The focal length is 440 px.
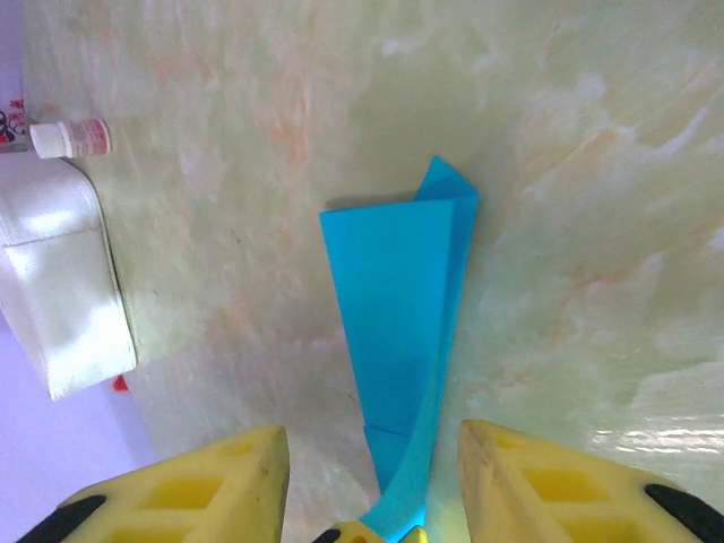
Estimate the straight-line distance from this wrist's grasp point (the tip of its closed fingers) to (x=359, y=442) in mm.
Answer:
147

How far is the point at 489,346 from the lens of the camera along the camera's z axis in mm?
152

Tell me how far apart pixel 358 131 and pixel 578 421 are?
12.5 cm

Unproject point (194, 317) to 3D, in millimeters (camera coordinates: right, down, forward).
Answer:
(-137, 36, 353)

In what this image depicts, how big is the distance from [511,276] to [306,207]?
10.3 centimetres

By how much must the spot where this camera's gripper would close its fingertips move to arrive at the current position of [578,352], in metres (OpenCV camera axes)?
(0.061, -0.013, 0.036)

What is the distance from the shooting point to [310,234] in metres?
0.21

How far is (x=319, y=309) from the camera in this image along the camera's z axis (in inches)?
8.66

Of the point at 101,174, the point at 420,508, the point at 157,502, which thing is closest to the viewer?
the point at 157,502

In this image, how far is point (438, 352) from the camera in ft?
0.55

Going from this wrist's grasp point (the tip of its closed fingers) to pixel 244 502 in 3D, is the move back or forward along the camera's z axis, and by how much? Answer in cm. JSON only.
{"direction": "back", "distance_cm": 2.7}

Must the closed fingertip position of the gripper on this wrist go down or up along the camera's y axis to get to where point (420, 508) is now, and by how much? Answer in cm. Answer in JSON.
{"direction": "down", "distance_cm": 7.2}

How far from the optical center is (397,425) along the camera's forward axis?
0.650 feet

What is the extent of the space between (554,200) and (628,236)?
0.02m

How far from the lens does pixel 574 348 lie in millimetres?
130

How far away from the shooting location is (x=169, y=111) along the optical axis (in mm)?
276

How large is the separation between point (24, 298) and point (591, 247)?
506 mm

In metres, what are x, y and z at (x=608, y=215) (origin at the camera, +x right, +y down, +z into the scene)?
(0.063, -0.015, 0.113)

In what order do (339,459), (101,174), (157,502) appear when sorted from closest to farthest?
(157,502) < (339,459) < (101,174)

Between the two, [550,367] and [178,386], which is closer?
[550,367]

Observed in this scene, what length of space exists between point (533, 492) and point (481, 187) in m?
0.09

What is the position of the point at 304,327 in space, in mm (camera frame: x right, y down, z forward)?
(-32, 29, 235)

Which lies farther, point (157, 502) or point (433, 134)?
point (433, 134)

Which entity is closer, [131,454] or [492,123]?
[492,123]

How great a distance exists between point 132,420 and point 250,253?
59.5cm

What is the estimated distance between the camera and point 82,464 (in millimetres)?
646

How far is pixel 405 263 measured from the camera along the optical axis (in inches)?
6.46
